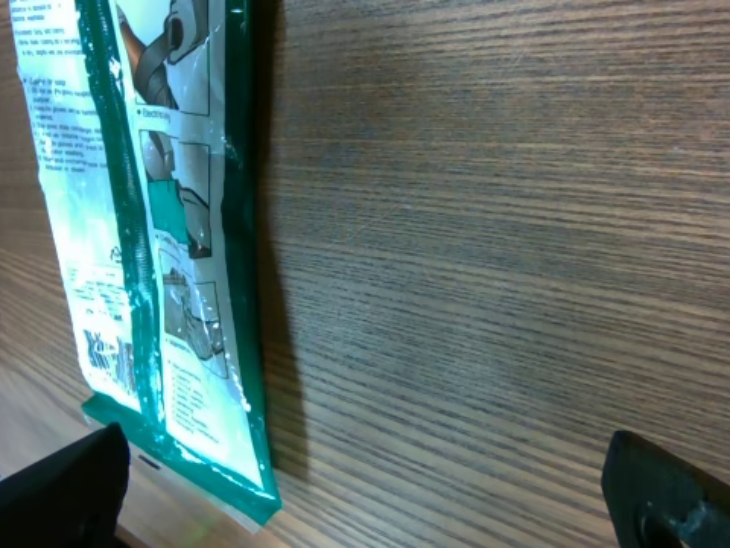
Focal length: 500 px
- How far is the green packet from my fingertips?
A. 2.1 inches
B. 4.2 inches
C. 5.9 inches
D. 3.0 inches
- C. 5.9 inches
